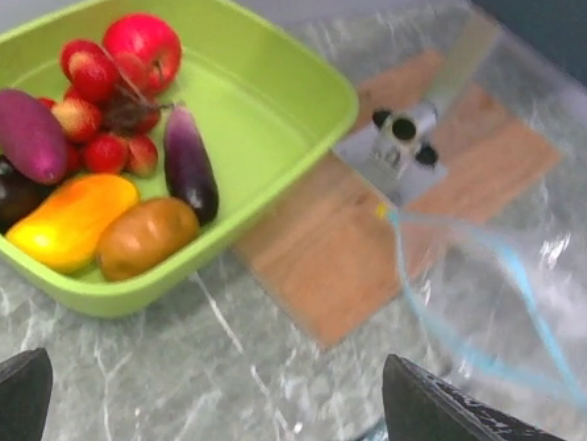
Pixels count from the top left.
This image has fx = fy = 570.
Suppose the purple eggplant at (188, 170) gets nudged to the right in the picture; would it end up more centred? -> yes
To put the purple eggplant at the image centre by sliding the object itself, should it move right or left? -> right
